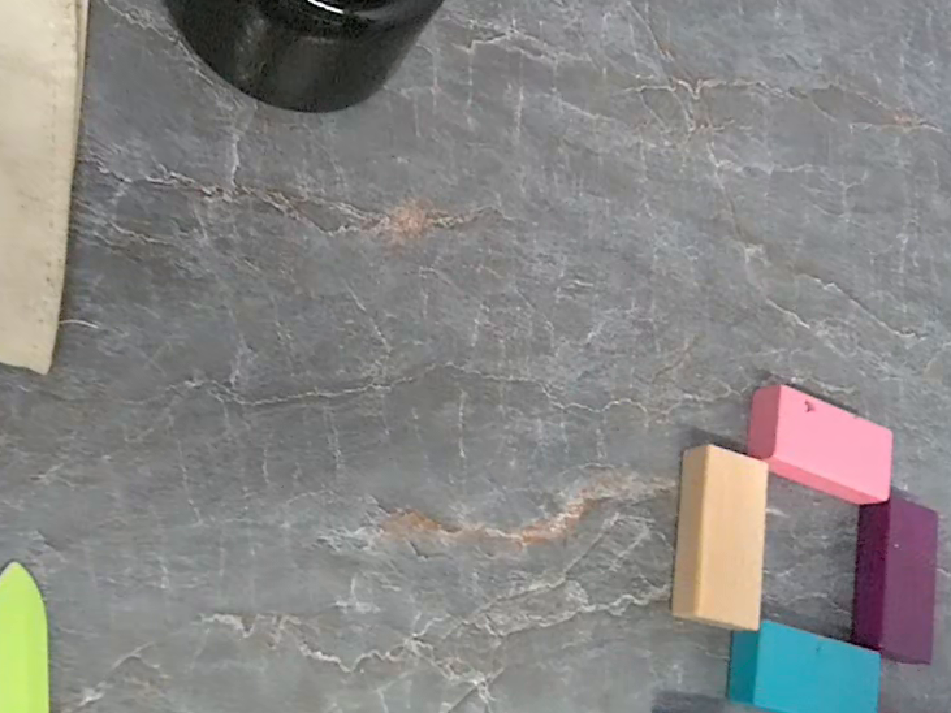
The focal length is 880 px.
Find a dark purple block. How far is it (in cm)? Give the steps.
Position in the image: (894, 530)
Endpoints: (890, 659), (902, 493)
Size in pixels = sqrt((902 - 890)^2 + (659 - 493)^2) = 166 px
True size: about 6.3 cm
Distance from the camera = focal length * true size / size in pixels = 880 * 6.3 / 166 = 33.4 cm
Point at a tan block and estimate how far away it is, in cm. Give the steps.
Position in the image: (720, 551)
Endpoints: (715, 624), (728, 449)
Size in pixels = sqrt((728 - 715)^2 + (624 - 449)^2) = 175 px
True size: about 6.0 cm
Distance from the camera = focal length * true size / size in pixels = 880 * 6.0 / 175 = 30.2 cm
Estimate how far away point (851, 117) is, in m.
0.401
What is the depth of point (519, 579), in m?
0.300
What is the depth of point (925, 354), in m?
0.395
